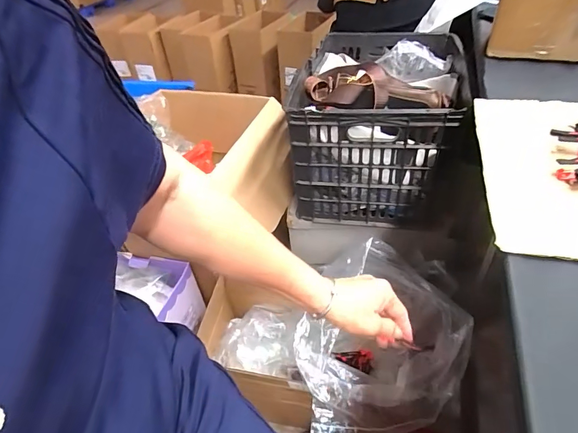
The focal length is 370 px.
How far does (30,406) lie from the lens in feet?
0.470

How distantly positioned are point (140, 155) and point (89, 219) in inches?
3.95

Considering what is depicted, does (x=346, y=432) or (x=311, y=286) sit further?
(x=346, y=432)

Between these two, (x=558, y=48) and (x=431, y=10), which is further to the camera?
(x=431, y=10)

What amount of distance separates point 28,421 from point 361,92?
0.704 metres

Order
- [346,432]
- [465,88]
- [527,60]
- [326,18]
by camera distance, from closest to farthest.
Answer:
1. [346,432]
2. [527,60]
3. [465,88]
4. [326,18]

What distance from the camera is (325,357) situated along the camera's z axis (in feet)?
2.152

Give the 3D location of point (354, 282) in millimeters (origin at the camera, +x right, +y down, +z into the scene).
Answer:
(77, 77, 436)

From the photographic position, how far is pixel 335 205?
832 mm

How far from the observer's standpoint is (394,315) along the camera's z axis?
0.452 metres

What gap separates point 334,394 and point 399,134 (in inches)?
18.66

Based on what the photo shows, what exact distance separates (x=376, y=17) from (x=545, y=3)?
0.892m

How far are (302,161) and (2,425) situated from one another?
0.705m

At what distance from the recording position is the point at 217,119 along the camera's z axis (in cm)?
114.8

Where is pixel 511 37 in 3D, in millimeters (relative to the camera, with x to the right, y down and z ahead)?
(382, -308, 639)

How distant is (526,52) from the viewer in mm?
636

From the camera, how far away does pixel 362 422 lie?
59.9cm

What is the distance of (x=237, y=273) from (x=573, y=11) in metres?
0.646

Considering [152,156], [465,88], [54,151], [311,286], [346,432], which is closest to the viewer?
[54,151]

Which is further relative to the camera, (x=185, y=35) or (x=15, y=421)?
(x=185, y=35)

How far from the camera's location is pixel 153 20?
1.973 metres

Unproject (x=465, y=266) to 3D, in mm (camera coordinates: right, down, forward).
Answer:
(427, 121, 898)

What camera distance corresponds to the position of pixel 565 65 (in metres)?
0.618
